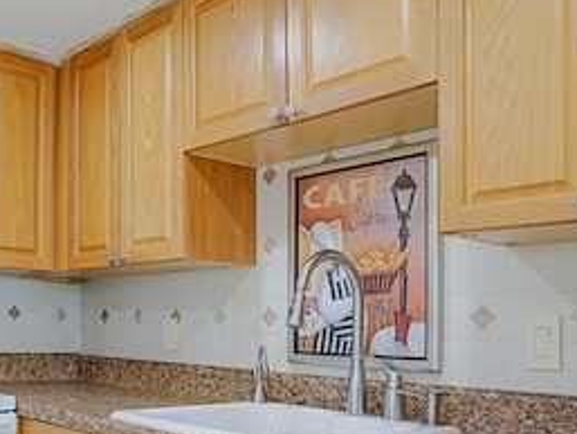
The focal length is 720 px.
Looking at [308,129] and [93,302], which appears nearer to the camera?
[308,129]

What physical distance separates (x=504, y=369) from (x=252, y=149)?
872mm

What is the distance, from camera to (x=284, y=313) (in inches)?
86.1

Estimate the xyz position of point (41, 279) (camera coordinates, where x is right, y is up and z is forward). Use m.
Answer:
(-1.00, -0.25, 2.78)

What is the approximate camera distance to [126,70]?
2.35m

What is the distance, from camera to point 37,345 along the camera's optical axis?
8.94ft

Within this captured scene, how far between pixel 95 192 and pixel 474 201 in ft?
4.50

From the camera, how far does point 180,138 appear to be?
2127 millimetres

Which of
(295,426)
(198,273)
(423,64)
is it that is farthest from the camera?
(198,273)

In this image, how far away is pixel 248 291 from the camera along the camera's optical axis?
2289 mm

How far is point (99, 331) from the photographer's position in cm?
278

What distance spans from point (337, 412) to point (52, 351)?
1.37 metres

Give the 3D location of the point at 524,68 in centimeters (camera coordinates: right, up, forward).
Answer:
(41, 26, 149)

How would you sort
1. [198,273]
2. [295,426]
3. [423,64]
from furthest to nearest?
[198,273] → [295,426] → [423,64]

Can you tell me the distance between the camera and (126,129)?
232 centimetres

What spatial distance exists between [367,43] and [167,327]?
1.24 m

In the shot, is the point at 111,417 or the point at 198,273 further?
the point at 198,273

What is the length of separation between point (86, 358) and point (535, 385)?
1.76 metres

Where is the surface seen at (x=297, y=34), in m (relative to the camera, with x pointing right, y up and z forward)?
(0.01, 0.43, 1.86)

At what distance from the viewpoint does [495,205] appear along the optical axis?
1.48 m

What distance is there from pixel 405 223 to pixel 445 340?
12.4 inches

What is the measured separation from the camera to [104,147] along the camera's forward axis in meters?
2.41

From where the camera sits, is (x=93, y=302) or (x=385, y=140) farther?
(x=93, y=302)
